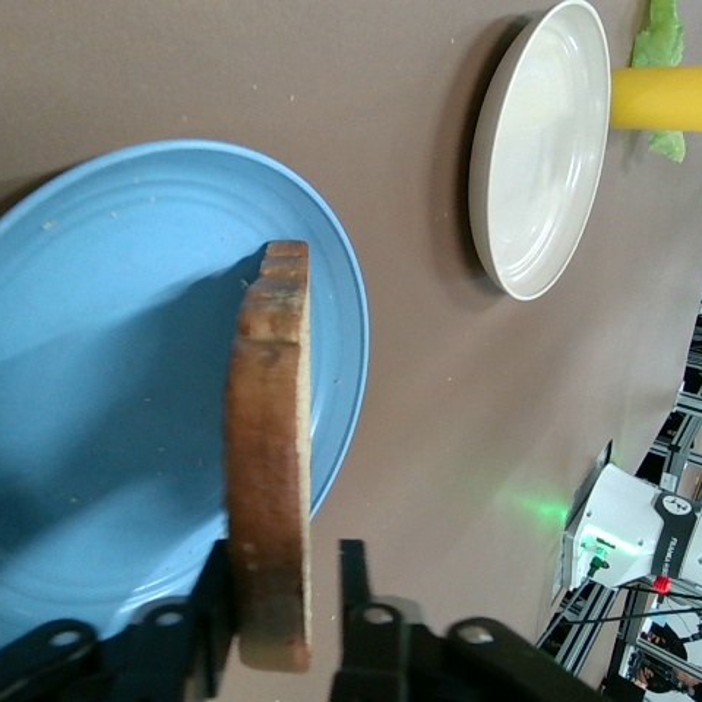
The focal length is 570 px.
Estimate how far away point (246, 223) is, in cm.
22.7
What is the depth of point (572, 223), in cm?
47.5
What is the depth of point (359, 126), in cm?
27.8
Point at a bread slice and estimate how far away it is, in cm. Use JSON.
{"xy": [272, 468], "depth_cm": 13.0}
